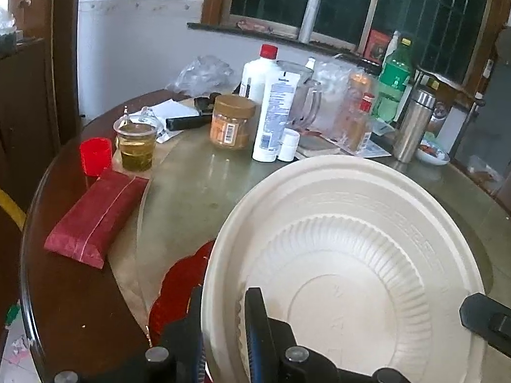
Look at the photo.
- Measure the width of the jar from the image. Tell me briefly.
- The jar measures 67 mm across.
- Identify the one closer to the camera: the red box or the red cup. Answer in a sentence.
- The red box and the red cup differ in depth, and the closer of them is the red box.
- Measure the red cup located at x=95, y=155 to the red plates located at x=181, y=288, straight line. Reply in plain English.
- Straight-line distance, the red cup to the red plates: 301 mm.
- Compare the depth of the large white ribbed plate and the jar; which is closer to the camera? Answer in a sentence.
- Measured from the camera, the closer of the large white ribbed plate and the jar is the large white ribbed plate.
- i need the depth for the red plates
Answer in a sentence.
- In this image, the depth of the red plates is roughly 227 mm.
